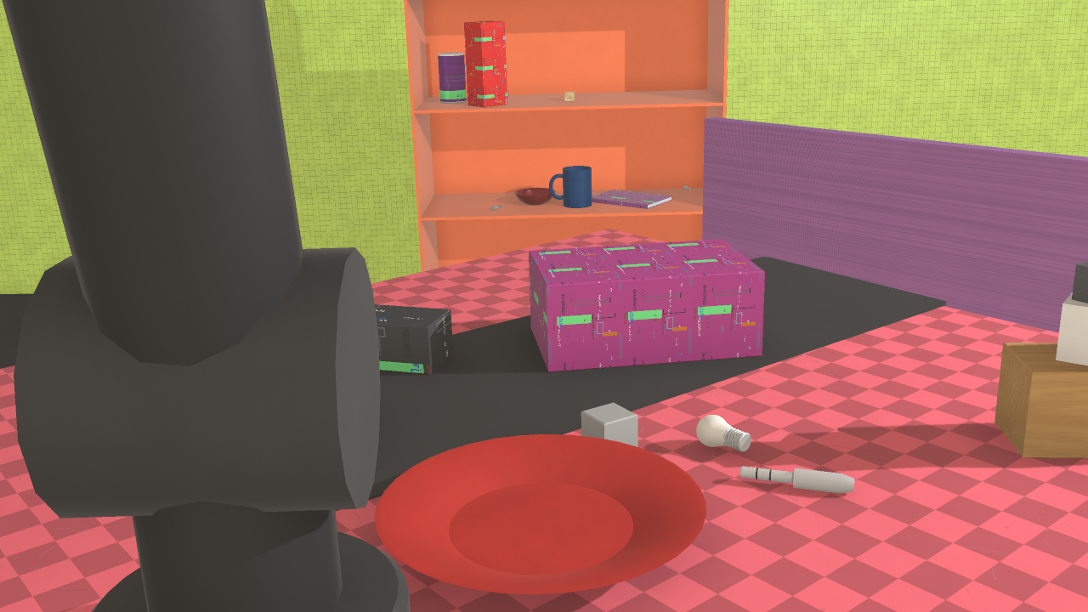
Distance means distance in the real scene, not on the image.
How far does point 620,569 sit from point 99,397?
0.248 metres

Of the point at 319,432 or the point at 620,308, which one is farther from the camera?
the point at 620,308

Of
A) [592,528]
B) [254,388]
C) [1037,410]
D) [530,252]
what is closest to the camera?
[254,388]

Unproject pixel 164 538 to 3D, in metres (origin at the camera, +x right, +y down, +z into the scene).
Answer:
(-0.140, 0.085, 0.389)

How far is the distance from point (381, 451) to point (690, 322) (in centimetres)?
25.4

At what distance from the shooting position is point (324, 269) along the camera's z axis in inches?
15.02

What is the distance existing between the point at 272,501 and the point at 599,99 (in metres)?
2.349

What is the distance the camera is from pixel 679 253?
826 mm

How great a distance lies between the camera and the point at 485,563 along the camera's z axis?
0.520 meters

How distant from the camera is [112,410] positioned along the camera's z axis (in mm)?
360

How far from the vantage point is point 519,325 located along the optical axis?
87.7cm

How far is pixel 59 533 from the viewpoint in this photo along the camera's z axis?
0.568 meters

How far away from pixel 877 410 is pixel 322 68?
3.325 meters

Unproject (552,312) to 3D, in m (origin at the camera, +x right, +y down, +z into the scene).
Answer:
(0.006, 0.005, 0.759)

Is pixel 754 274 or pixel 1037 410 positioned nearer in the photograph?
pixel 1037 410

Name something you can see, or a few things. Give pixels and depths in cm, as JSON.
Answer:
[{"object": "bulb", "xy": [722, 433], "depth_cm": 63.4}, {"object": "cube", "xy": [610, 423], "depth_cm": 62.7}]

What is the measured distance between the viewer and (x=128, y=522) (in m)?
0.577

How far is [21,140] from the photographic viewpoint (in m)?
3.827
